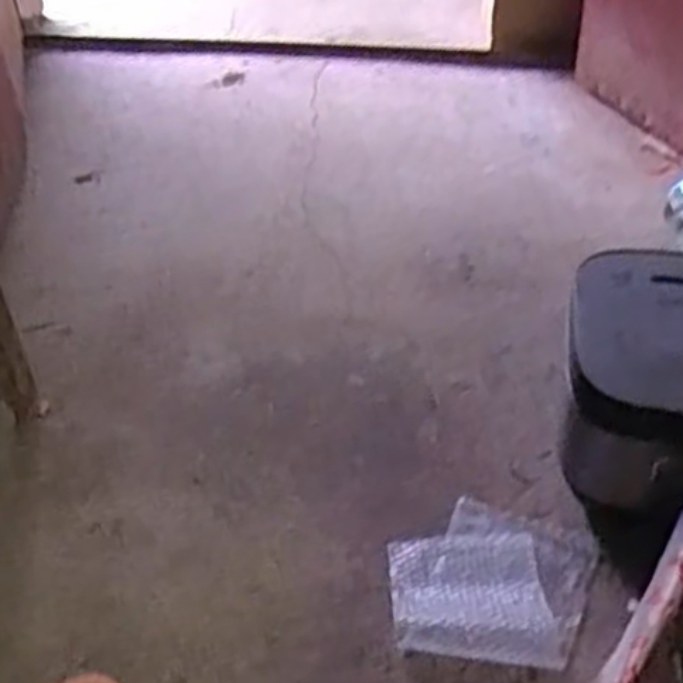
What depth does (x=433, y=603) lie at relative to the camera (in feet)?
3.776

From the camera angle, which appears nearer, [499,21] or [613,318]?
[613,318]

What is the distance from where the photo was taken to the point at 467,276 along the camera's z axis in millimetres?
1647

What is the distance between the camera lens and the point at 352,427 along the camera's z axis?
1.396 m

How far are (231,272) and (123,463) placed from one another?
44.5 centimetres

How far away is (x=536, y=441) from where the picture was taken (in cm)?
133.6

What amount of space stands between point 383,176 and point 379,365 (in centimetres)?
50.5

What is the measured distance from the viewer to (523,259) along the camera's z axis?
1.677 meters

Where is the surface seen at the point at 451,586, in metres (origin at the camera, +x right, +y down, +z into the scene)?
(0.131, 0.290, 1.170)

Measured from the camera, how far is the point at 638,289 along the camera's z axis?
122.2 centimetres

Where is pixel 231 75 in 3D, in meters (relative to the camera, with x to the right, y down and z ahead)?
(-0.244, -0.590, 2.184)

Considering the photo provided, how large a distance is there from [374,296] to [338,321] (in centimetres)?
8.2

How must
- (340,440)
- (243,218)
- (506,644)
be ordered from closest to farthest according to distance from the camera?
(506,644) → (340,440) → (243,218)

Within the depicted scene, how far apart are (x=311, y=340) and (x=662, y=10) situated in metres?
0.949

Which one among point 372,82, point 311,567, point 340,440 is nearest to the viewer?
point 311,567

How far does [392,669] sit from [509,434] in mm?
391

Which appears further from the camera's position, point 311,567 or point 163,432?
point 163,432

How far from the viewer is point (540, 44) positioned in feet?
7.056

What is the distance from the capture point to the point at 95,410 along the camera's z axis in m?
1.421

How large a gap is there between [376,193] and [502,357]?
480 millimetres

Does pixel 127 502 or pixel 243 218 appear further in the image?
pixel 243 218

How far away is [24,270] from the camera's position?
63.66 inches

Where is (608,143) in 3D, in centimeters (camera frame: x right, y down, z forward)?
(52.9, -39.2, 191.7)
